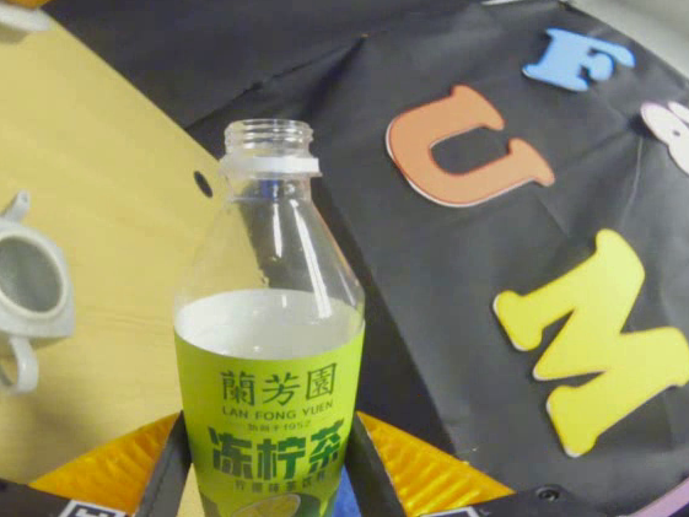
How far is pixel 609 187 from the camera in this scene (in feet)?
2.23

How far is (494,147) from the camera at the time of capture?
30.22 inches

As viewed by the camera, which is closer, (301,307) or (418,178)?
(301,307)

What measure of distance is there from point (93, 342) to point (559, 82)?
1137 millimetres

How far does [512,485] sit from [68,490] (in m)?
0.63

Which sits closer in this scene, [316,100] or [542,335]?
[542,335]

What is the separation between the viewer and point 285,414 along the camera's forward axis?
9.8 cm

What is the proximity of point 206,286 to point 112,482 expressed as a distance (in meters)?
0.07

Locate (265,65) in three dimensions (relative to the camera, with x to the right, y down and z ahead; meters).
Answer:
(-0.185, -0.569, 0.898)

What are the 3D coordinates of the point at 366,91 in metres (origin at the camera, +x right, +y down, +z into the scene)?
(0.068, -0.460, 0.889)

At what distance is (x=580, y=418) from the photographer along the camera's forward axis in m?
0.51

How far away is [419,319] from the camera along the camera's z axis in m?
0.64

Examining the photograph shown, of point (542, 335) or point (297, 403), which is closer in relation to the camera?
point (297, 403)

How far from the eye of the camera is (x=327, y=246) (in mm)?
113

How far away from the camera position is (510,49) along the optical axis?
92.0 cm

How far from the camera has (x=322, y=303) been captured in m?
0.10

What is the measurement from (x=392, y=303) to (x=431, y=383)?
165 mm
